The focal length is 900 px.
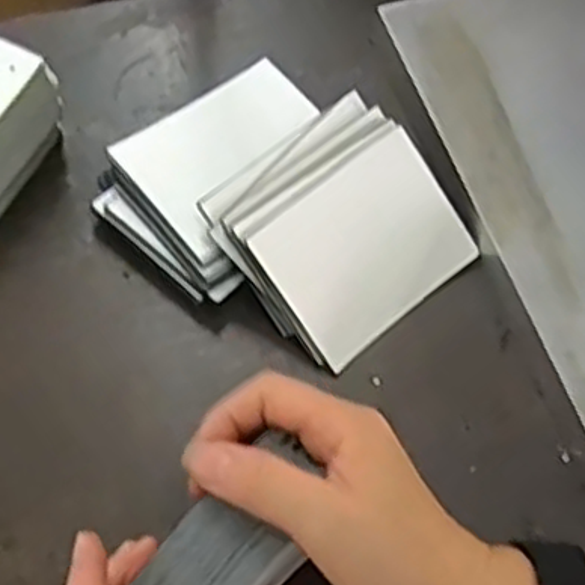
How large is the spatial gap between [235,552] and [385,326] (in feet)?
0.556

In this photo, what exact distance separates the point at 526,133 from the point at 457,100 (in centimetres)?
4.3

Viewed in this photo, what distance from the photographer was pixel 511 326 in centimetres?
47.5

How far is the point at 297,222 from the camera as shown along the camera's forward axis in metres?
0.454

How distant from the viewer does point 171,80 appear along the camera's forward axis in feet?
1.784

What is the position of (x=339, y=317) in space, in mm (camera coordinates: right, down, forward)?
(24, 13, 461)

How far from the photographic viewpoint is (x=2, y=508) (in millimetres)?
425

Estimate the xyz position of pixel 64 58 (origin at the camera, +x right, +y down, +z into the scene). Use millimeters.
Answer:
(-134, -138, 531)

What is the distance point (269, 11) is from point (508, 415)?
300 millimetres

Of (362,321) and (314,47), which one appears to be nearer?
(362,321)

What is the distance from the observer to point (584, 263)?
46.4 centimetres

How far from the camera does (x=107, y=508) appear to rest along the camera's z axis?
43.3 centimetres

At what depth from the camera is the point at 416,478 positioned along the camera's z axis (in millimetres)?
352

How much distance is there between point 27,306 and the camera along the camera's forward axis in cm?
47.3

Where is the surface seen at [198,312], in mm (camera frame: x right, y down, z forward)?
(-49, 11, 472)

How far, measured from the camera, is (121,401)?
0.454 metres

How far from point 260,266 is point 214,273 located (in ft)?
0.083

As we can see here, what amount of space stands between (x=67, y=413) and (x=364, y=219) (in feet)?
0.588

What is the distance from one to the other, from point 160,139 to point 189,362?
120 mm
